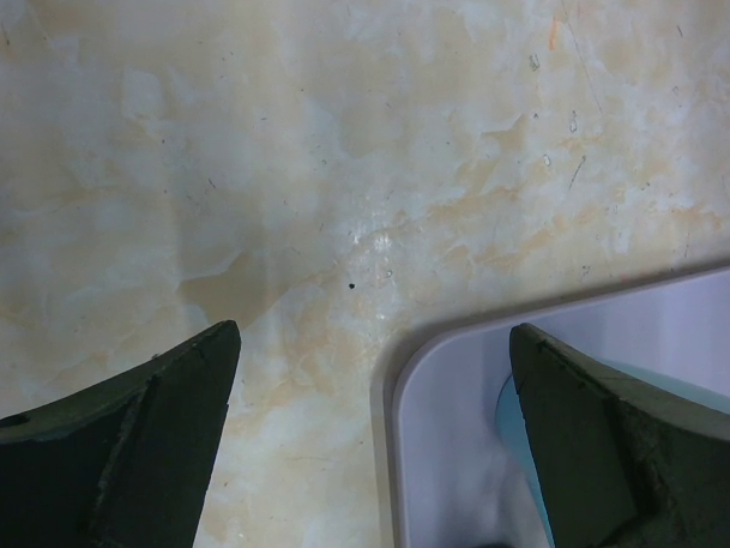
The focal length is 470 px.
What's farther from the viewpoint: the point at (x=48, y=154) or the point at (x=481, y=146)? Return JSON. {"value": "point at (x=481, y=146)"}
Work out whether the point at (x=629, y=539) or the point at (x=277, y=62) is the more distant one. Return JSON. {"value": "point at (x=277, y=62)"}
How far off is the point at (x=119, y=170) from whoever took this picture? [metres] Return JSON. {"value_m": 0.165}
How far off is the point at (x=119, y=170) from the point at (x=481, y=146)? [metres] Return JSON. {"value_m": 0.154}
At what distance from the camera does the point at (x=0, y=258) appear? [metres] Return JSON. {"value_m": 0.156}
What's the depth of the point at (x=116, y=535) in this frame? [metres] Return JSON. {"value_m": 0.082}
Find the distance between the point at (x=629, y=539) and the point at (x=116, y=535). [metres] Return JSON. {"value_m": 0.090}
